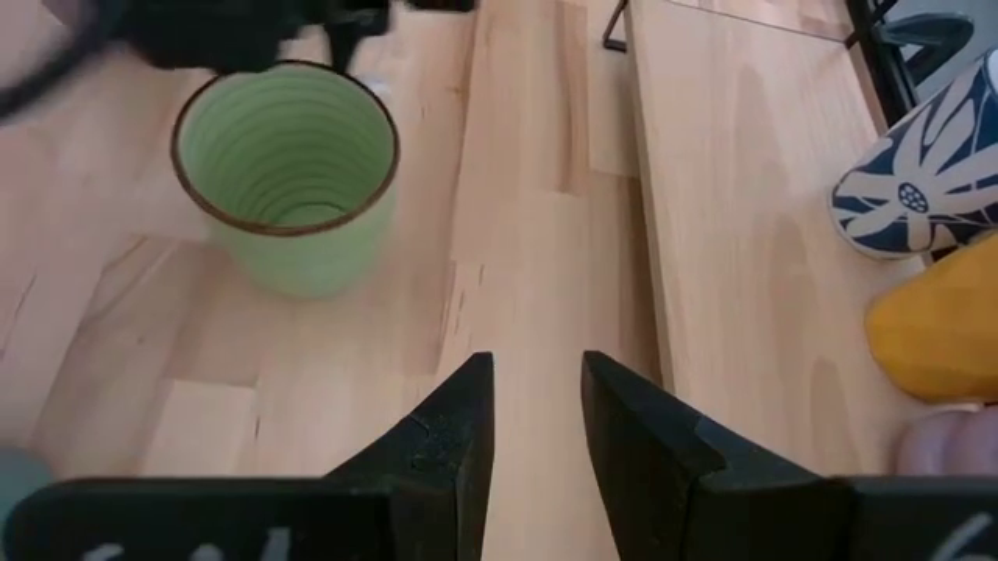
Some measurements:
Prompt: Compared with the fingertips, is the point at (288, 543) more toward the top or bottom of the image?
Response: The point at (288, 543) is nearer the bottom of the image than the fingertips.

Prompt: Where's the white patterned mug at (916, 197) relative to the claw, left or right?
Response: From what I can see, right.

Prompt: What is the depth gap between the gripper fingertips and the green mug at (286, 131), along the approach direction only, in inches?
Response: About 6.6 inches, forward only.

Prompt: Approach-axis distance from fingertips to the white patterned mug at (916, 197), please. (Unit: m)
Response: 0.186 meters in the pointing direction.

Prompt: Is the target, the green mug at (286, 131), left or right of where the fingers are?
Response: Left!

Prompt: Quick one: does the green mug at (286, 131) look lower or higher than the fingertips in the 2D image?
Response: The green mug at (286, 131) is higher in the 2D image.

